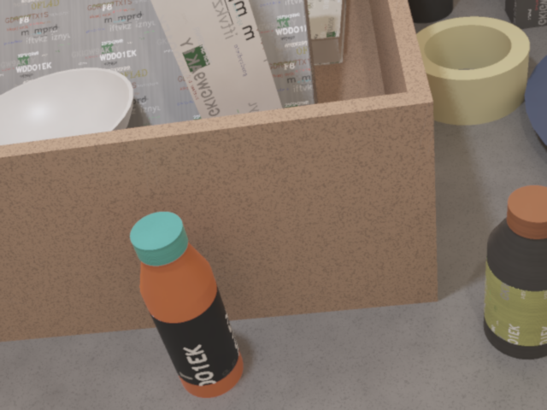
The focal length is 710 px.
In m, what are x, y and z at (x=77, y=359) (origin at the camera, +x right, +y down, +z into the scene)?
(-0.142, 0.112, 0.514)

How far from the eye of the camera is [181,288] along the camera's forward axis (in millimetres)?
403

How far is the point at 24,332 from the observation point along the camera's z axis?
53.0 centimetres

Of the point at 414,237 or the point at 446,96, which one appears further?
the point at 446,96

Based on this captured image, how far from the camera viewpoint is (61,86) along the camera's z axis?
597 millimetres

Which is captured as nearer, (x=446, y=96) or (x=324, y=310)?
(x=324, y=310)

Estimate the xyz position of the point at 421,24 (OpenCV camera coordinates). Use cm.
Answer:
(16.1, -19.7, 77.2)

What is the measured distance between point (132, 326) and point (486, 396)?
9.91 inches

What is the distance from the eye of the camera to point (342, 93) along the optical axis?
27.42 inches

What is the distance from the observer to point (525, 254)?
0.397m

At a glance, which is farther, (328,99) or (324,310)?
(328,99)

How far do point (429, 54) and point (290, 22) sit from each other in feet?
0.521

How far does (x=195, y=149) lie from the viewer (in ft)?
1.339

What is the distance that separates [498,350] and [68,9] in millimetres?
445

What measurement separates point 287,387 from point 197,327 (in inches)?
3.31

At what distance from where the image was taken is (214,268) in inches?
18.80

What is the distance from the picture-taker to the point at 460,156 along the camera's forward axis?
1.980 feet
